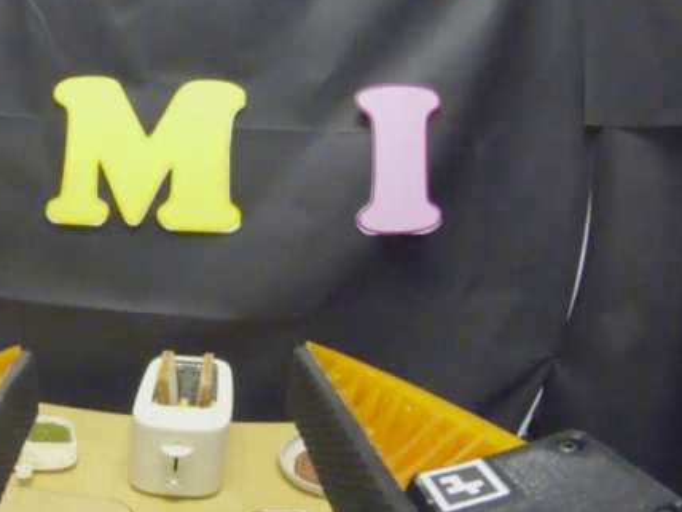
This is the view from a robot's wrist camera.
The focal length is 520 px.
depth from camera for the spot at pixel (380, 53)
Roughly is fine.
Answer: The depth is 91 centimetres.
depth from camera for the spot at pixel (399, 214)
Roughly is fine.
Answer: The depth is 96 centimetres.
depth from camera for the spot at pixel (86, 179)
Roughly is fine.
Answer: The depth is 81 centimetres.
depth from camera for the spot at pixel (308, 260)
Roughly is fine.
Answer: The depth is 94 centimetres.
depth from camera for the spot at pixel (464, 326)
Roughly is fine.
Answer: The depth is 104 centimetres.
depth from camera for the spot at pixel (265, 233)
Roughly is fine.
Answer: The depth is 91 centimetres.
